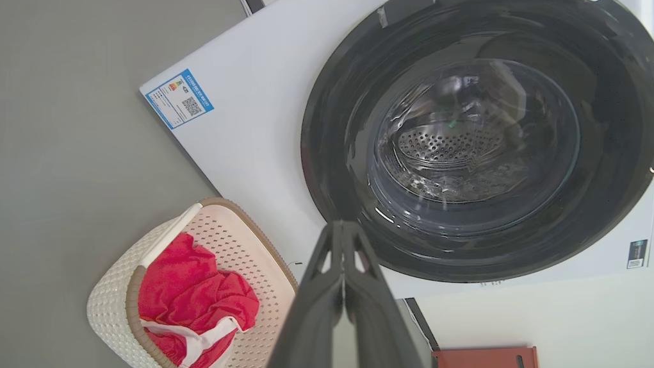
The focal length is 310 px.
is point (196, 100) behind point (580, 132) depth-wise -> Yep.
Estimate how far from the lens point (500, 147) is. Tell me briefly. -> 49.4 cm from the camera.
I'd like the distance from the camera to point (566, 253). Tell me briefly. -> Looks like 49.9 cm.
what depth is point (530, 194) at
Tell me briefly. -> 50.1 cm or so.
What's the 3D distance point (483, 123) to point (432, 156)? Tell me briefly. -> ~9.7 cm
